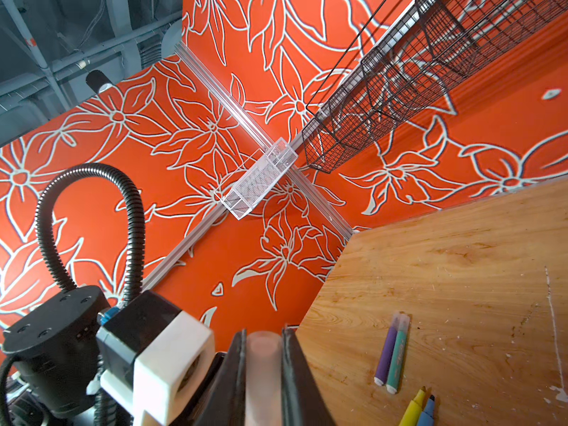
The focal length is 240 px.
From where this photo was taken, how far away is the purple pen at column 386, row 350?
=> 18.2 in.
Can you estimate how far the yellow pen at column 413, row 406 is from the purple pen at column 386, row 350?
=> 3.9 in.
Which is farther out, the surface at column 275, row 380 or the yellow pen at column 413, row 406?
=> The yellow pen at column 413, row 406.
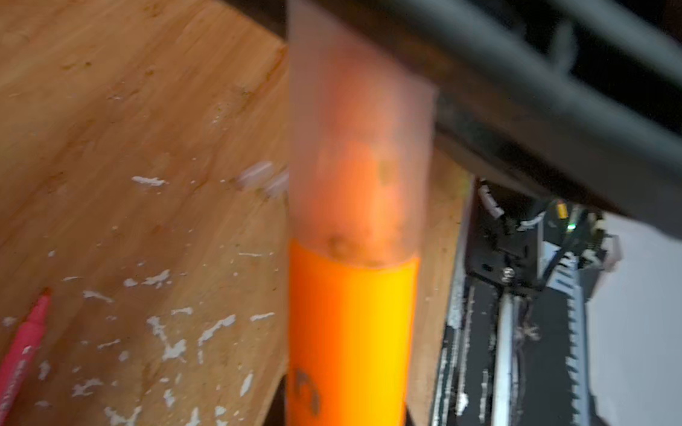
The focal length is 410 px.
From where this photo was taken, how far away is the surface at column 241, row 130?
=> 16.6 in.
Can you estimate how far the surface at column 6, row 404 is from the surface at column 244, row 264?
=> 6.8 in.
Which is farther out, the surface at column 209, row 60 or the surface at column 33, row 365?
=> The surface at column 209, row 60.
